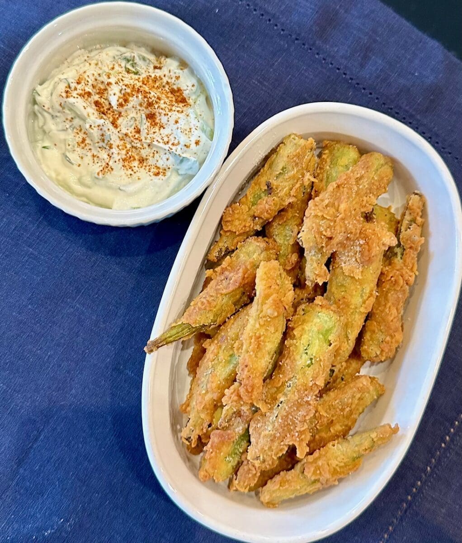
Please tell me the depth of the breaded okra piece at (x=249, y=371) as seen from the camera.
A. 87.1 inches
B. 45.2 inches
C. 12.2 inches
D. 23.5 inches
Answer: C. 12.2 inches
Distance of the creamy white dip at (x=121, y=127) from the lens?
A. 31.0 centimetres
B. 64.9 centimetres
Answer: A. 31.0 centimetres
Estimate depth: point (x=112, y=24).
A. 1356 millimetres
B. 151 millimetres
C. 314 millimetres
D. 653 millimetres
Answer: C. 314 millimetres
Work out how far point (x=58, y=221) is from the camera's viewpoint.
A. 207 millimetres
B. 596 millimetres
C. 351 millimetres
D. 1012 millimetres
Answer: C. 351 millimetres
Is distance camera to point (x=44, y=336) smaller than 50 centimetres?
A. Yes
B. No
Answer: A. Yes
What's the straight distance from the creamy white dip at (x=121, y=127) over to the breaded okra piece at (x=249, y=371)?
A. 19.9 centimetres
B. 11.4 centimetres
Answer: B. 11.4 centimetres
